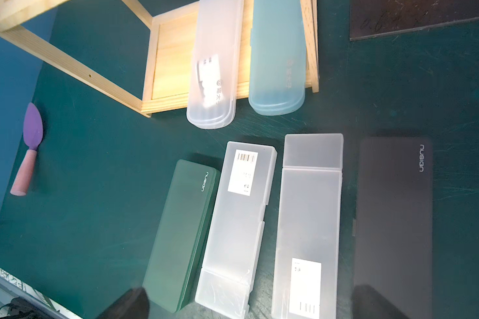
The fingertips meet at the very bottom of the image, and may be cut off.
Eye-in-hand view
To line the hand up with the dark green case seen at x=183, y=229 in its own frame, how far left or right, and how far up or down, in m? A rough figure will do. It's 0.09 m to the left and 0.12 m down in the gripper's frame.
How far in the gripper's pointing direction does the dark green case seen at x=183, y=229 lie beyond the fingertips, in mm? 197 mm more.
